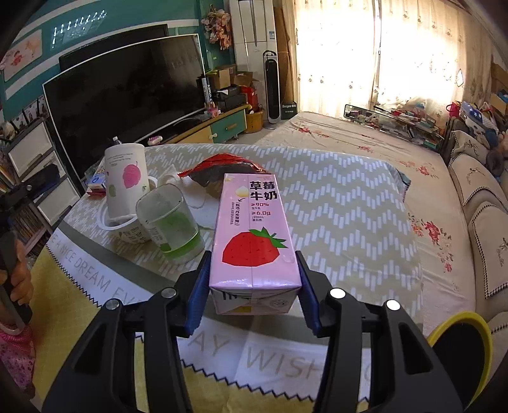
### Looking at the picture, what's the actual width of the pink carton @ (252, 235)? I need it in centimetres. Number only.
4.6

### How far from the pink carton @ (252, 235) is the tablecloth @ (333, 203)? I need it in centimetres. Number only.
14.7

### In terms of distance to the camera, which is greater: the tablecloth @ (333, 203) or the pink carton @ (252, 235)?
tablecloth

